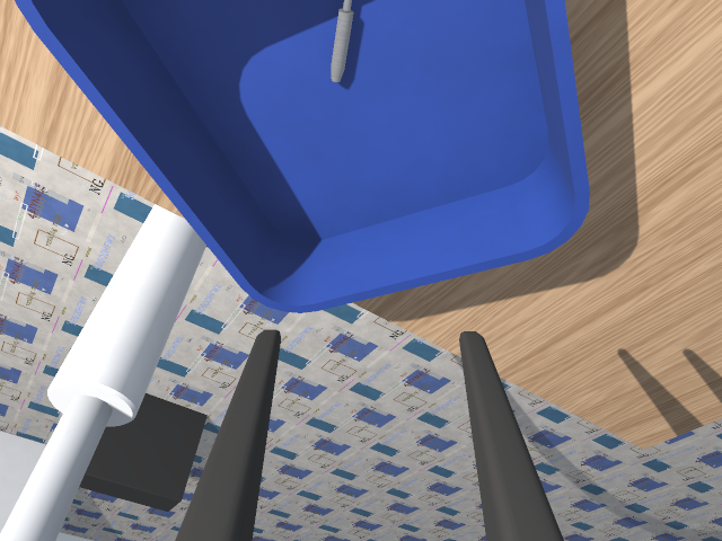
Is the plug within 30 mm of the gripper's line of approach? Answer yes or no.
Answer: yes
Is the bin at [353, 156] within 40 mm of the gripper's line of approach? Answer yes or no.
Answer: no
Is pixel [571, 9] within 51 mm of the gripper's line of approach? Answer yes or no.
Answer: no
